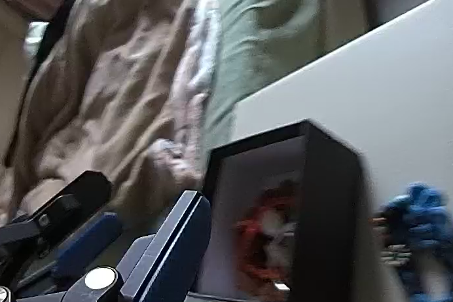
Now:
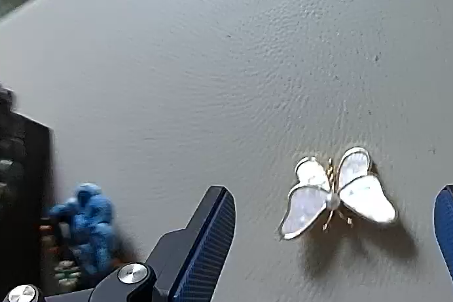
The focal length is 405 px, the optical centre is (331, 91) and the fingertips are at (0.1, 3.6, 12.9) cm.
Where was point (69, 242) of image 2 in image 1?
[407, 226]
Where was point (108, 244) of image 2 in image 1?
[449, 219]
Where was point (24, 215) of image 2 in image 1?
[343, 217]
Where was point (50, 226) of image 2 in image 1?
[385, 218]
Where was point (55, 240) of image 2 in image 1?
[389, 228]
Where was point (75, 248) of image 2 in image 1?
[413, 230]
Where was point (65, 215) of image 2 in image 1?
[401, 206]
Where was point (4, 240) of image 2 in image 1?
[329, 238]
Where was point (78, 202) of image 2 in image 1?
[410, 196]
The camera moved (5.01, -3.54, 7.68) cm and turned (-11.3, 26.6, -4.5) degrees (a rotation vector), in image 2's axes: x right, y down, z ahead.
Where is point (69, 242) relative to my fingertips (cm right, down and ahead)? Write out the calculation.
In image 1: (407, 226)
Lens distortion: too large to triangulate
Depth by eye ≈ 14.3 cm
Right of the camera ≈ -11.7 cm
Down from the camera ≈ 6.7 cm
Offset = (right, down, depth) - fingertips = (-11.7, 6.7, 14.3) - (0.1, 3.6, 12.9) = (-11.8, 3.1, 1.4) cm
Between the fingers? no
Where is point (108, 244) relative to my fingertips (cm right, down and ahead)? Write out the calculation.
In image 1: (449, 219)
Lens distortion: too large to triangulate
Depth by eye ≈ 14.1 cm
Right of the camera ≈ -9.3 cm
Down from the camera ≈ 6.3 cm
Offset = (right, down, depth) - fingertips = (-9.3, 6.3, 14.1) - (0.1, 3.6, 12.9) = (-9.4, 2.7, 1.2) cm
Between the fingers? no
